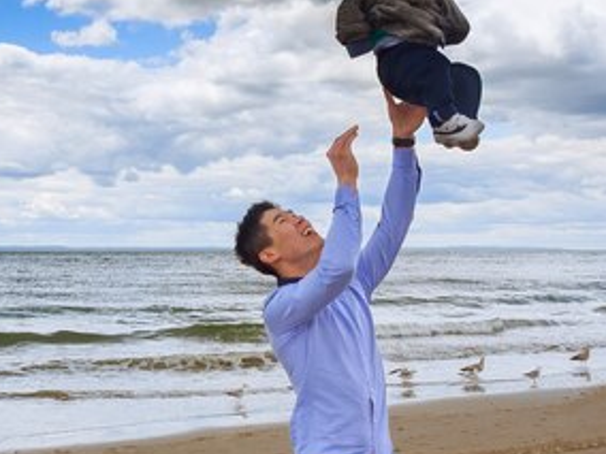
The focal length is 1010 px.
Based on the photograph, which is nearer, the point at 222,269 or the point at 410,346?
the point at 410,346

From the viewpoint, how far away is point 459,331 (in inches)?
1043

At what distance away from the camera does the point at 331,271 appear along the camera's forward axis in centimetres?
248

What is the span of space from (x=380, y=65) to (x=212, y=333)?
78.5 ft

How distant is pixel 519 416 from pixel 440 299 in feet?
91.2

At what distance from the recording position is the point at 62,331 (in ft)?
86.4

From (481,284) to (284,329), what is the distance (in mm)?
51756

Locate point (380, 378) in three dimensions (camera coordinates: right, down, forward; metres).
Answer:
(0.22, 0.43, 2.87)

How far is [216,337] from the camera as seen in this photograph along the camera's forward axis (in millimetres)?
25255

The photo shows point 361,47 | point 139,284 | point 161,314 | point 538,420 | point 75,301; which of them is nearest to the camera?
point 361,47

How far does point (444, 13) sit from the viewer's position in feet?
8.13

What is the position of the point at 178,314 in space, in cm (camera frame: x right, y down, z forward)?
(-408, 285, 3265)

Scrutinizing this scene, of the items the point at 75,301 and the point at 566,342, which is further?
the point at 75,301

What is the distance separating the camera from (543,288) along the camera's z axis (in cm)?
5027

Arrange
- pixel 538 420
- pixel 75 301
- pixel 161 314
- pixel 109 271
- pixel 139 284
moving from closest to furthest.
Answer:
1. pixel 538 420
2. pixel 161 314
3. pixel 75 301
4. pixel 139 284
5. pixel 109 271

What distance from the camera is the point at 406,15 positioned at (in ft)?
7.79

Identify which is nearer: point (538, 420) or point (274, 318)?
point (274, 318)

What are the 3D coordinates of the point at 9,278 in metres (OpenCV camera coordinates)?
(-18.07, 3.17, 60.87)

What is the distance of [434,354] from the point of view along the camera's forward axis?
69.0ft

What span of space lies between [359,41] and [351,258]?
1.78 ft

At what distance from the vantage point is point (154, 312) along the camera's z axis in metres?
33.6

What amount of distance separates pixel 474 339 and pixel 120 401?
1222 centimetres

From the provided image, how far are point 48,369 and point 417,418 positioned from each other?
855 centimetres
